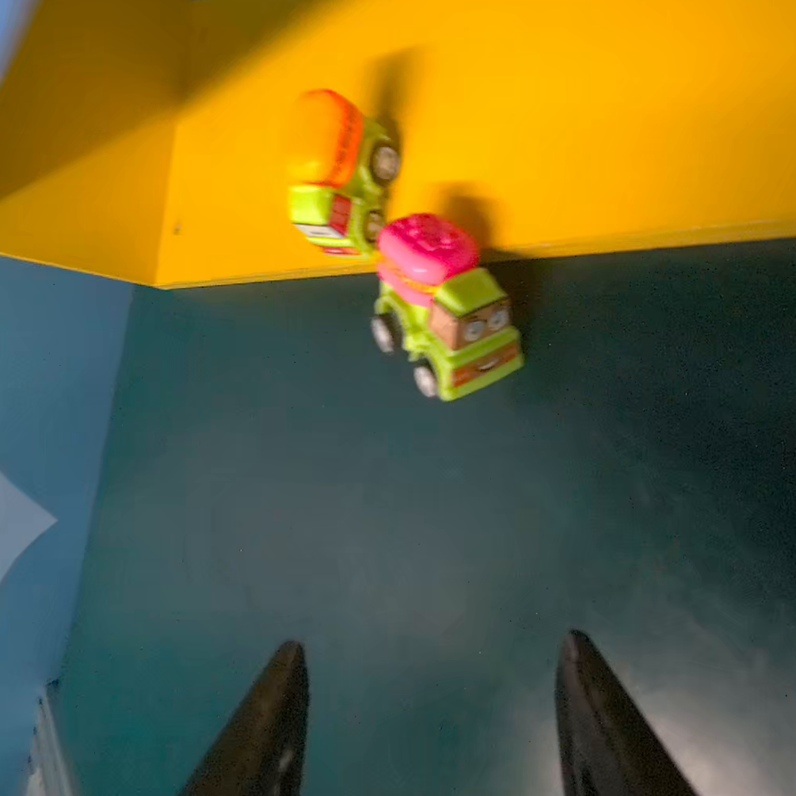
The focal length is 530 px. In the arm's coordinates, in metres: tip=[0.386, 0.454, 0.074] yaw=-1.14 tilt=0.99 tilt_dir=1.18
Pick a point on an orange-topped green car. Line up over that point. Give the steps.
Orange-topped green car: pixel (342, 151)
Where the gripper would land: (593, 618)
Error right in the image ≈ -0.063 m
Error up in the image ≈ 0.136 m
Image right, in the arm's axes = (cos(yaw), sin(yaw)) = (cos(-1.14), sin(-1.14)) = (0.418, -0.909)
Image up, in the arm's axes = (-sin(yaw), cos(yaw)) = (0.909, 0.418)
Move = error right × image right + error up × image up = -0.063 × (0.418, -0.909) + 0.136 × (0.909, 0.418) = (0.097, 0.114) m
Goal = tip + move = (0.386, 0.454) + (0.097, 0.114) = (0.483, 0.568) m
Length of the move = √(0.097² + 0.114²) = 0.150 m
Lined up before moving (within 0.02 m)? 0.150 ≥ 0.02, so no
